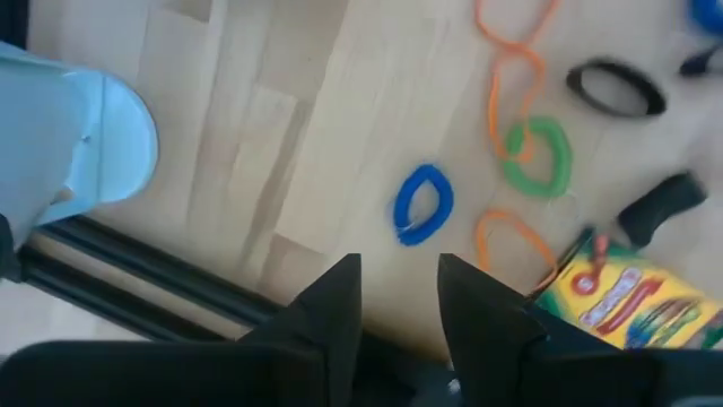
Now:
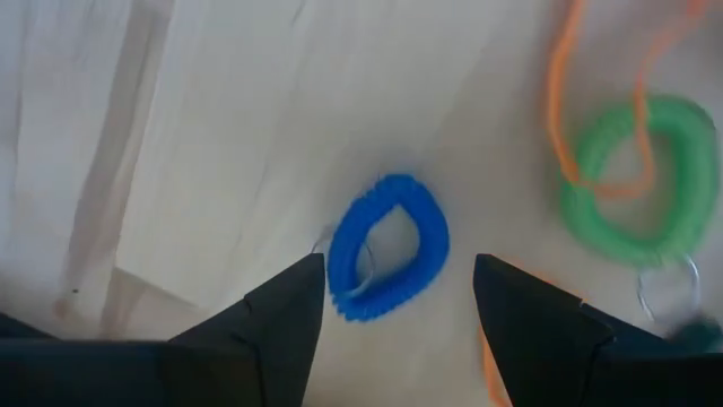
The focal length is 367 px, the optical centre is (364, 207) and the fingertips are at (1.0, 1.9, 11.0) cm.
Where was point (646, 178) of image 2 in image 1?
[540, 152]
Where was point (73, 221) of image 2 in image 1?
[255, 209]
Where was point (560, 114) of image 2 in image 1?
[495, 130]
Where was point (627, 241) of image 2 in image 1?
[538, 186]
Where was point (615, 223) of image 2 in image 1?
[530, 176]
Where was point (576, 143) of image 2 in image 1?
[505, 140]
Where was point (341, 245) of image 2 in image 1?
[399, 205]
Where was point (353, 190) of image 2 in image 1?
[404, 175]
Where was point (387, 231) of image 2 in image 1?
[422, 195]
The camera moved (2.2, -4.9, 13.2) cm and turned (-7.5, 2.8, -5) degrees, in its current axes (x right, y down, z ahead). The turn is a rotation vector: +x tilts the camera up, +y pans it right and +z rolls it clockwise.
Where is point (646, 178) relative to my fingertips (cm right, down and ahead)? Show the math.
In image 1: (540, 152)
Lens distortion: small
Without the rotation = (540, 152) rotated by (7.5, -2.8, 5) degrees = (529, 119)
Disparity in x = 529 - 646 = -117 px
Pixels from centre = 529 - 364 = 165 px
Depth = (focal length * move right - pixels from centre * move ahead) / disparity = (367 * 2.2 - 165 * 13.2) / (-117) = (807.4 - 2178) / (-117) = -1370.6 / (-117) = 11.7 cm
Right of the camera = (x - centre x) * depth / focal length = (646 - 364) * 11.7 / 367 = 9.0 cm
Down from the camera = (y - centre y) * depth / focal length = (178 - 207) * 11.7 / 367 = -0.9 cm
From the fingertips = (right, down, depth) - fingertips = (9.0, -0.9, 11.7) - (1.0, 1.9, 11.0) = (8.0, -2.8, 0.7) cm
Would closing now pinch that exact spot? no
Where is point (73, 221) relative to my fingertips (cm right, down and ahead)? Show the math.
In image 1: (255, 209)
Lens distortion: small
Without the rotation = (255, 209) rotated by (7.5, -2.8, 5) degrees = (236, 150)
Disparity in x = 236 - 73 = 163 px
Pixels from centre = 236 - 364 = -128 px
Depth = (focal length * move right - pixels from centre * move ahead) / disparity = (367 * 2.2 - (-128) * 13.2) / 163 = (807.4 - (-1689.6)) / 163 = 2497 / 163 = 15.3 cm
Right of the camera: about -12.3 cm
Down from the camera: about 0.6 cm
From the fingertips = (right, down, depth) - fingertips = (-12.3, 0.6, 15.3) - (1.0, 1.9, 11.0) = (-13.3, -1.3, 4.3) cm
Would closing now pinch that exact spot? no
